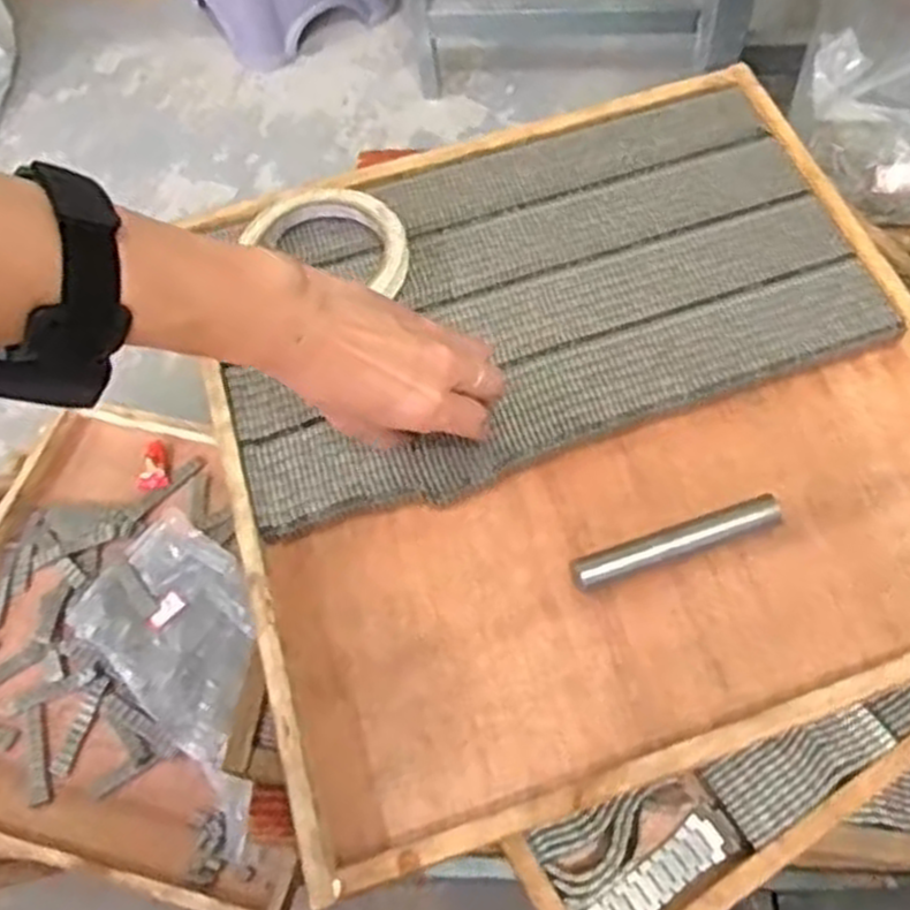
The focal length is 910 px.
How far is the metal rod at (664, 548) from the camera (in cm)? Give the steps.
Opposite edges: (572, 578), (780, 507)
Physical size ~ 11.3 cm
Apparent size = sqrt((780 - 572)**2 + (578 - 507)**2) = 220 px
Depth = focal length * physical size / apparent size = 910 * 11.3 / 220 = 46.7 cm
